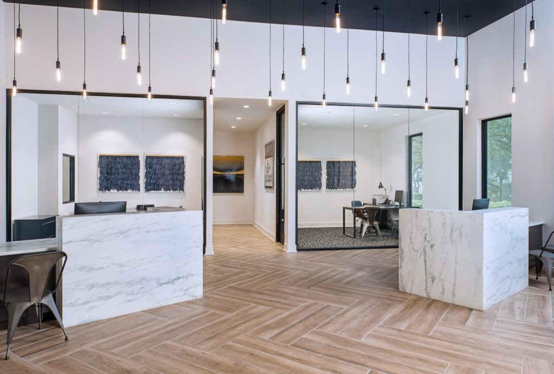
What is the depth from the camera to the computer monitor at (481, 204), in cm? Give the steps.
Edges: (472, 205), (489, 203)
Physical span across the line of sight ≈ 22.1 cm
Apparent span = √((489 − 472)² + (205 − 203)²) = 17 px
Focal length ≈ 380 px
Depth = focal length × physical span ÷ apparent span = 380 × 22.1 ÷ 17 = 494.0 cm
